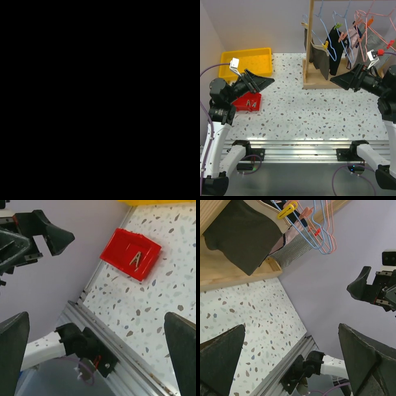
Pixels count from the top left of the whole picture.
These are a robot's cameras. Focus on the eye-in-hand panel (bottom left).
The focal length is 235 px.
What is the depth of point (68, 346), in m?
0.658
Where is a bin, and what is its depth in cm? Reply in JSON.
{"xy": [133, 253], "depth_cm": 79.5}
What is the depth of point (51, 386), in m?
0.862
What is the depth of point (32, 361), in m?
0.617
